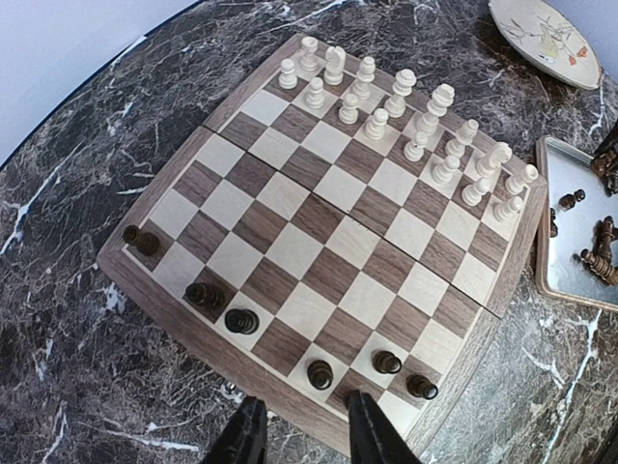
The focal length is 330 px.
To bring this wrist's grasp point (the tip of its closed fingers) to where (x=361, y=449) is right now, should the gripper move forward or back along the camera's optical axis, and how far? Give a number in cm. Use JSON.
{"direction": "back", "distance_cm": 2.1}

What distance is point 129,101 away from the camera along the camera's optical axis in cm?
30.3

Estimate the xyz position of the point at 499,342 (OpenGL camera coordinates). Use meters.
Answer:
(0.167, -0.092, -0.234)

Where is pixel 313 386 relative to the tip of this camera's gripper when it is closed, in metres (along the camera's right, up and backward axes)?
(0.006, -0.043, -0.103)

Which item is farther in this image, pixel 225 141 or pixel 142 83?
pixel 142 83

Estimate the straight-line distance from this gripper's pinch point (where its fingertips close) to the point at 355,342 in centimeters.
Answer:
12.8

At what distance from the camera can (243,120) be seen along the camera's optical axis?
0.860ft

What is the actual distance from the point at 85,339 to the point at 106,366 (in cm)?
3.2

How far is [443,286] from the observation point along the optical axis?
22.3cm

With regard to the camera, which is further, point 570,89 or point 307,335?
point 570,89

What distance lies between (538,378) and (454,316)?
0.401 ft

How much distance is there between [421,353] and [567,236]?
0.673ft

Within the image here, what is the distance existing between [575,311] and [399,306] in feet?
0.658

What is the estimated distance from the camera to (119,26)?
0.320 m

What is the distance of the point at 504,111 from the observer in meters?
0.299

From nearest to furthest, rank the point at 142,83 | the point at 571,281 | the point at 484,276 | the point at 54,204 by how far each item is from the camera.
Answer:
the point at 484,276 < the point at 571,281 < the point at 54,204 < the point at 142,83

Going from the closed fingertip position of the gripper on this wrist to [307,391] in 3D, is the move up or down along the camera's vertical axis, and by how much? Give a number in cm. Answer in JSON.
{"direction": "down", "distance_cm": 5.2}

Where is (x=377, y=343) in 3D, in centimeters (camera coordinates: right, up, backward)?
(5.2, -7.5, -21.3)

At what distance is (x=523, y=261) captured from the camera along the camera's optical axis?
22.8cm

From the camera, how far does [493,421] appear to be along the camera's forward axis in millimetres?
215

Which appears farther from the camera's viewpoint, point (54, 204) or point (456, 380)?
point (54, 204)

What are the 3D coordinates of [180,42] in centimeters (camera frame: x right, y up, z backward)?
(-14.1, 22.3, -32.7)

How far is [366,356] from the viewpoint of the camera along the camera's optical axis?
8.31 inches

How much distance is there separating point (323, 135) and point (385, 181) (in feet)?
0.200

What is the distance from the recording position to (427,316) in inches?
8.56

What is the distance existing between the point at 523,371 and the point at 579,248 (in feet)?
0.461

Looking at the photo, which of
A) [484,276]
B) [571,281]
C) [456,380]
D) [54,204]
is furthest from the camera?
[54,204]
